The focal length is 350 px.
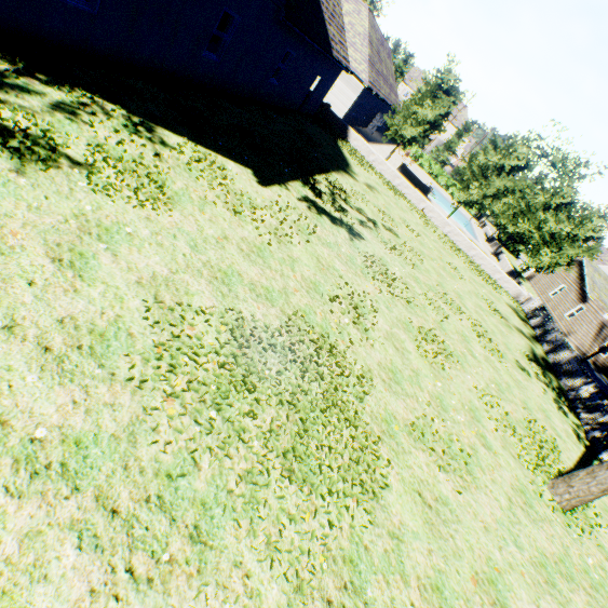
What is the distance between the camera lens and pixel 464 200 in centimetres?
2424

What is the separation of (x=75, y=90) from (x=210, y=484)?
8.11 m

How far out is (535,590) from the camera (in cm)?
588

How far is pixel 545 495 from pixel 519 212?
3144 centimetres

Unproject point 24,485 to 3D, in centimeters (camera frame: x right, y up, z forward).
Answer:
(-227, -147, 300)

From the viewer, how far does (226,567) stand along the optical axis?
3467 millimetres

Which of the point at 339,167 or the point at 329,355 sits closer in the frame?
the point at 329,355

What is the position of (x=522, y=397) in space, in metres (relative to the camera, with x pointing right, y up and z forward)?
(7.59, -3.24, 11.76)

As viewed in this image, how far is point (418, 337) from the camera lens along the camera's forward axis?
382 inches

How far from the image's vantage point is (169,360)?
4.52 m

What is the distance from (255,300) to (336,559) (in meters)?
3.97

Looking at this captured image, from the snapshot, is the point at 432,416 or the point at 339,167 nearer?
the point at 432,416

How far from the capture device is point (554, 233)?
76.9 ft

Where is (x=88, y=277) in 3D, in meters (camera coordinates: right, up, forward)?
(-2.77, 0.36, 4.60)

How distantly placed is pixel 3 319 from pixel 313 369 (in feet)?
13.4

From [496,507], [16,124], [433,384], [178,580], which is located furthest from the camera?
[433,384]

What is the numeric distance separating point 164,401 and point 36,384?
120 centimetres

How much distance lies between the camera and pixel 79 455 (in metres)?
3.35

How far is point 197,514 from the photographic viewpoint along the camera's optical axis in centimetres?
361

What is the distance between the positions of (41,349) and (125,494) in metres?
1.71

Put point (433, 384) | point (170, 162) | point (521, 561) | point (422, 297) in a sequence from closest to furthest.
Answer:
point (521, 561) < point (170, 162) < point (433, 384) < point (422, 297)

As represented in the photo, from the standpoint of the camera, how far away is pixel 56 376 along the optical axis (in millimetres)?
3652

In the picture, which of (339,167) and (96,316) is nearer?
(96,316)
